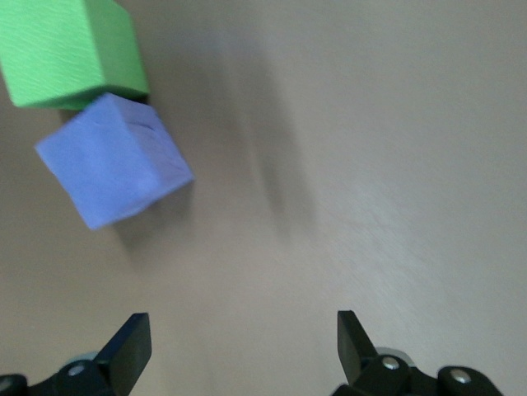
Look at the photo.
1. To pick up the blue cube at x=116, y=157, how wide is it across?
7.8 centimeters
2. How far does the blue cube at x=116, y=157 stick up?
5.5 centimeters
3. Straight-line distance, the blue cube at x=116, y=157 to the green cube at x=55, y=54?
6.7 centimeters
